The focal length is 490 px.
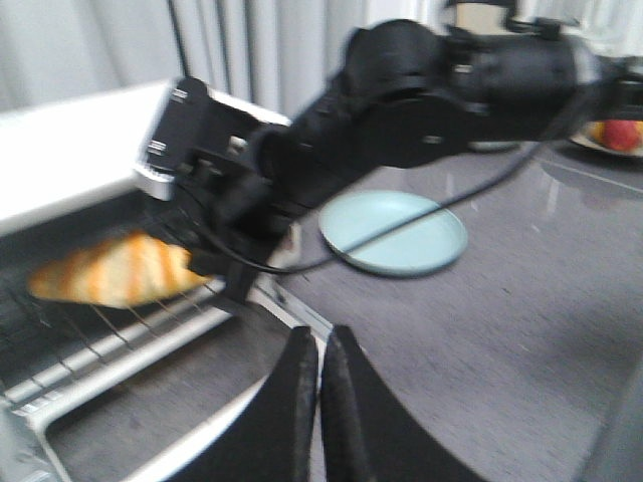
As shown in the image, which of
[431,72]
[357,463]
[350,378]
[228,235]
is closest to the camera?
[357,463]

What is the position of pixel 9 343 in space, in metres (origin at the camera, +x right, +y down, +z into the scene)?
(-0.274, 0.108, 0.439)

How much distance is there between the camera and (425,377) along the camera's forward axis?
487 mm

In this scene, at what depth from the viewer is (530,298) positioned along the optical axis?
59.4cm

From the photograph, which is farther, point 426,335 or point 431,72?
point 426,335

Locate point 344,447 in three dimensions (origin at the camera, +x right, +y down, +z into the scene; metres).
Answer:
(0.003, 0.031, 0.068)

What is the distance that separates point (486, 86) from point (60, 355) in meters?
0.406

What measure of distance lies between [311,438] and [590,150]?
3.499 ft

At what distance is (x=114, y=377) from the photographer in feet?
1.398

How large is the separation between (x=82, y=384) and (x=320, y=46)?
2.243 ft

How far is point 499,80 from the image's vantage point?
0.769ft

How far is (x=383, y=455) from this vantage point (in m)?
0.065

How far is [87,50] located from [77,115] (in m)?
0.169

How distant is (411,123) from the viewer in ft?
0.784

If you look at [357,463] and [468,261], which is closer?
[357,463]

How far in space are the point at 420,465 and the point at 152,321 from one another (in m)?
0.452

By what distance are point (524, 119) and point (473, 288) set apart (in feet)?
1.299

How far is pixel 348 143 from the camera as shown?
265 millimetres

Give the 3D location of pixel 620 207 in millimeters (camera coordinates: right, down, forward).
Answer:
(470, -22, 789)

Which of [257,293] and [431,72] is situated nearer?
[431,72]

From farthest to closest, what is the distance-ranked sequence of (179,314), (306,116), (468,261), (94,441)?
(468,261)
(179,314)
(94,441)
(306,116)

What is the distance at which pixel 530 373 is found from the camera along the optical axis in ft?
1.622

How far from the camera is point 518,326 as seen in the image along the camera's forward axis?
1.808 ft
